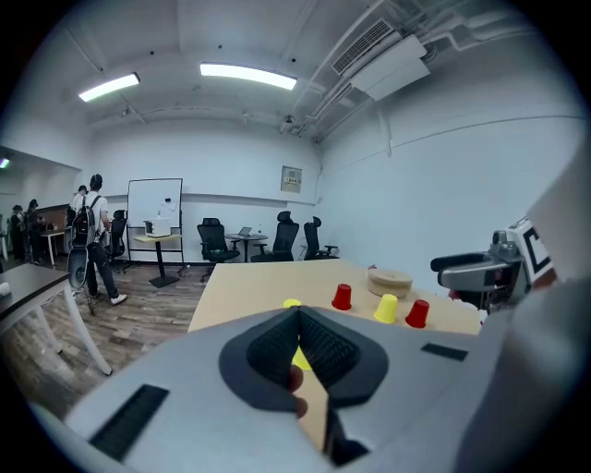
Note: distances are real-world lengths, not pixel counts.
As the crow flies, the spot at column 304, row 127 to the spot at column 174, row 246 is 3.55 m.
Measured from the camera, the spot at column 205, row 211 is 2.44 m away.
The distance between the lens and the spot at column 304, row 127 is 2.51 m.
